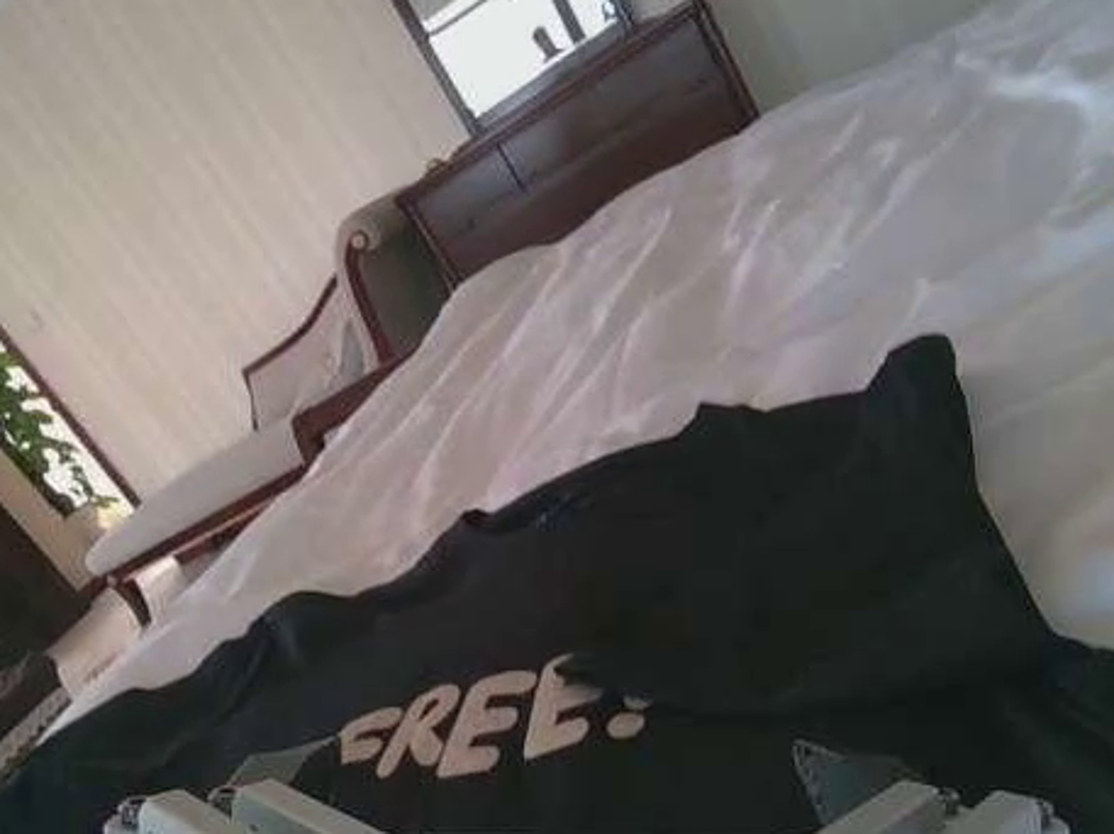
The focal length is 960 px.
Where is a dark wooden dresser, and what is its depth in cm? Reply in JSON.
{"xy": [664, 91], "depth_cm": 287.9}
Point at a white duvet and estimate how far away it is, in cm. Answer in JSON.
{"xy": [1068, 188], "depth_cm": 58.0}
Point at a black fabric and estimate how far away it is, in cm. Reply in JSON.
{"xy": [783, 593], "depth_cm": 36.1}
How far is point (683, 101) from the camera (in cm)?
288.2
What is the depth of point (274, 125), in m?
3.616
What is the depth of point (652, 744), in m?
0.320
